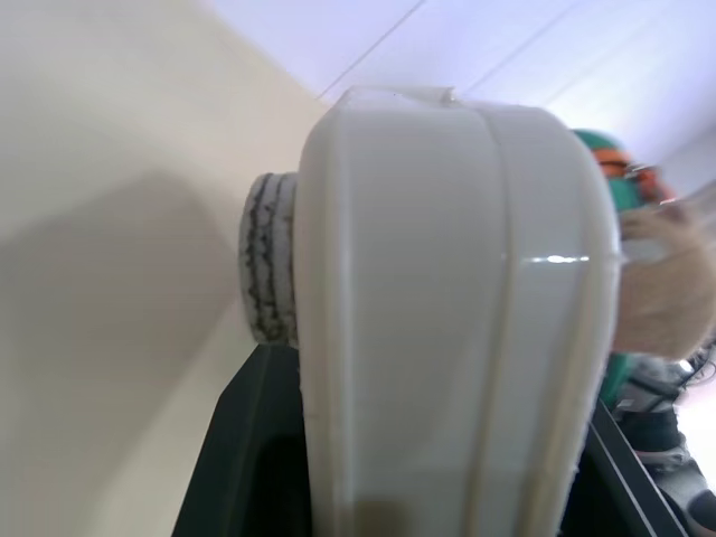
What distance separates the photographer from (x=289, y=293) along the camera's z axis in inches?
2.42

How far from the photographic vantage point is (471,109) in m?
0.065

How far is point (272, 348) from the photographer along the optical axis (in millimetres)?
72

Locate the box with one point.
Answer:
[448, 314]

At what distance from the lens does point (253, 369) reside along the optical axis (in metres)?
0.069

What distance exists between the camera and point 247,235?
0.204 ft

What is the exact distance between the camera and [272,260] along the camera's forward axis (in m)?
0.061

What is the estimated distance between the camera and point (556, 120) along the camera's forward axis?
0.209ft
